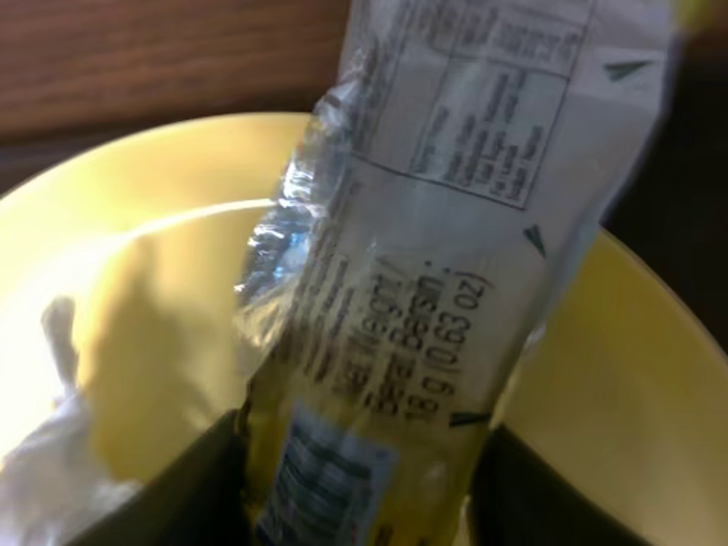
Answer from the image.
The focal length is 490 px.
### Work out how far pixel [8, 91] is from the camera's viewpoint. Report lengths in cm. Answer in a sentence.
The distance from the camera to pixel [8, 91] is 12.5 cm.

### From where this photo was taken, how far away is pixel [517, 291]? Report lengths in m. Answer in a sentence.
The distance between the lens and pixel [517, 291] is 0.068 m.

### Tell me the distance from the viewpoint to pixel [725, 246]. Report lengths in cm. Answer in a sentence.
From where the picture was taken, pixel [725, 246] is about 10.6 cm away.

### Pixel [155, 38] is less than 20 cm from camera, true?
yes

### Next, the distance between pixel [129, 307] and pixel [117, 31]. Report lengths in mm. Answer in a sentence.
The estimated distance from pixel [117, 31] to pixel [129, 307] is 74 mm.

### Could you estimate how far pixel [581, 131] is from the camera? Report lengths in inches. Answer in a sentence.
Seen from the camera, pixel [581, 131] lies at a depth of 2.7 in.

